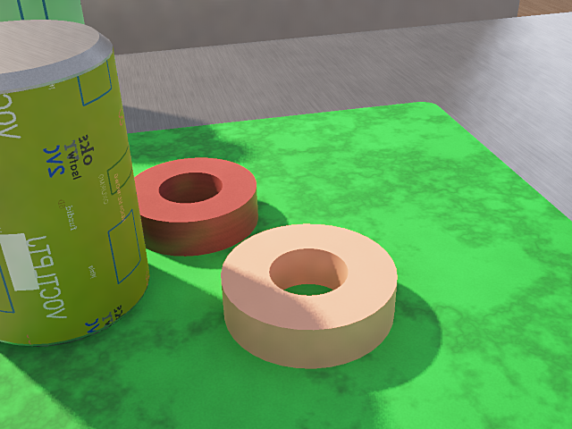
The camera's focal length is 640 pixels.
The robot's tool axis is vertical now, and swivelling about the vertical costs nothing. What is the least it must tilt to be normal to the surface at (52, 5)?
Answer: 90 deg
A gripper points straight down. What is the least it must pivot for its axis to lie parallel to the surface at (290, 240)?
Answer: 90 deg
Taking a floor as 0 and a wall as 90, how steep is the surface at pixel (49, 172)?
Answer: 90 deg
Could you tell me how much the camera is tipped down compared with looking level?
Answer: 31 deg
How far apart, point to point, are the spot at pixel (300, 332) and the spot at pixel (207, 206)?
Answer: 9.7 centimeters
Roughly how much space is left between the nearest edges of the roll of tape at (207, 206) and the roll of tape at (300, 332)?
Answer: 2.3 centimeters
